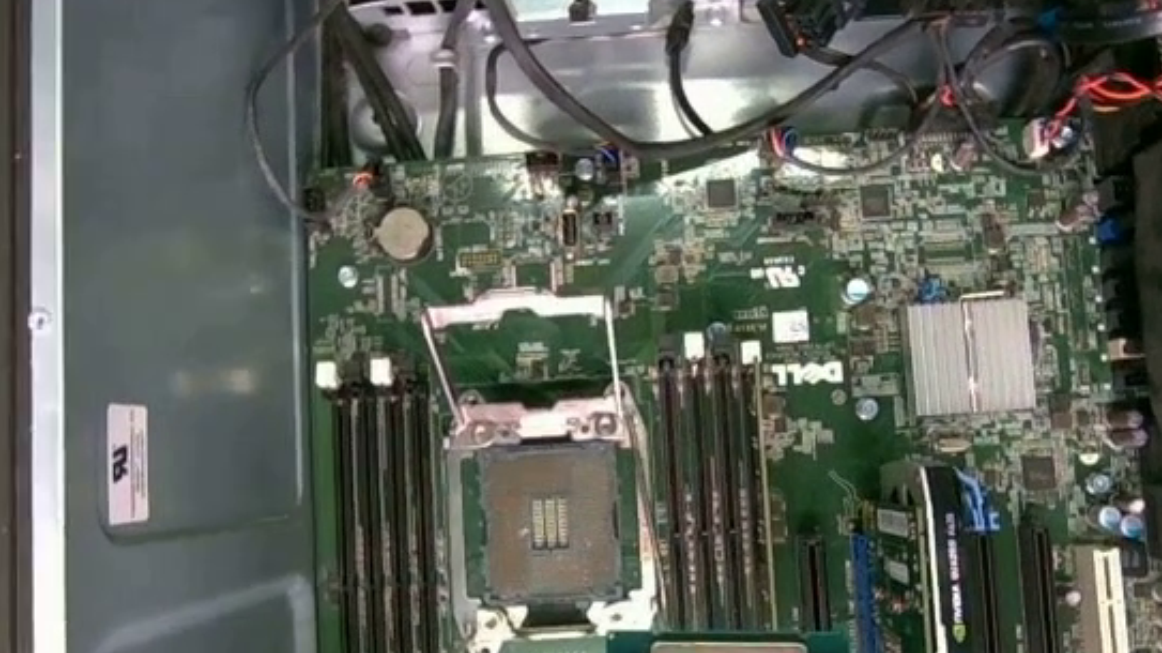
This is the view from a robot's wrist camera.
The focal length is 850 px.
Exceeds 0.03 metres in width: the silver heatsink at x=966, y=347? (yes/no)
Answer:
Yes.
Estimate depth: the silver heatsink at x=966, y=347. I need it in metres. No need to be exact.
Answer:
0.31 metres.
